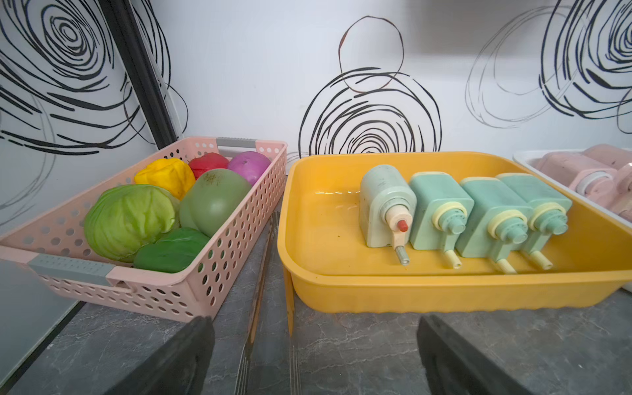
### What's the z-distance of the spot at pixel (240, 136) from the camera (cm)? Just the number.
48.8

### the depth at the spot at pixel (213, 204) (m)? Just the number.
0.261

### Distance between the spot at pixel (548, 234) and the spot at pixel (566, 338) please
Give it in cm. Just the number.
10.2

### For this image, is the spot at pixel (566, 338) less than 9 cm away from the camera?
no

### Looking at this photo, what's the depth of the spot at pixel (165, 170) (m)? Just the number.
0.324

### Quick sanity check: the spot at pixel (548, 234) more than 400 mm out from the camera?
no

